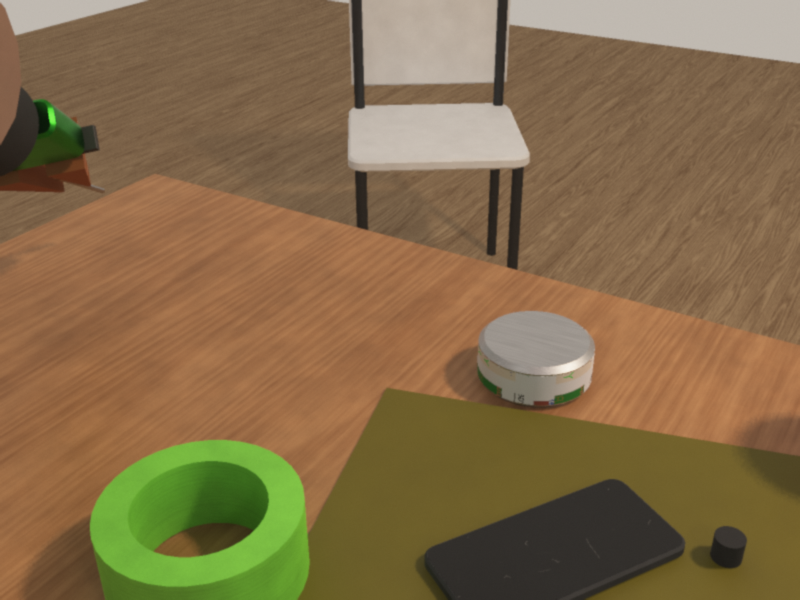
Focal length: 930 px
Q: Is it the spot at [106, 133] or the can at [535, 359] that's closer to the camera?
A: The can at [535, 359] is closer.
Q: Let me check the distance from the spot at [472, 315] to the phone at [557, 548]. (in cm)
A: 27.9 centimetres or so.
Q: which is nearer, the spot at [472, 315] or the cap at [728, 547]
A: The cap at [728, 547], I think.
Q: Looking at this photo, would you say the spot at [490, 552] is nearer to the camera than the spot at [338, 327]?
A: Yes.
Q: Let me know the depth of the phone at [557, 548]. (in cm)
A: I'd say 53.3 centimetres.
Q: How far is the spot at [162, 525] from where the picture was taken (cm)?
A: About 54.7 centimetres.
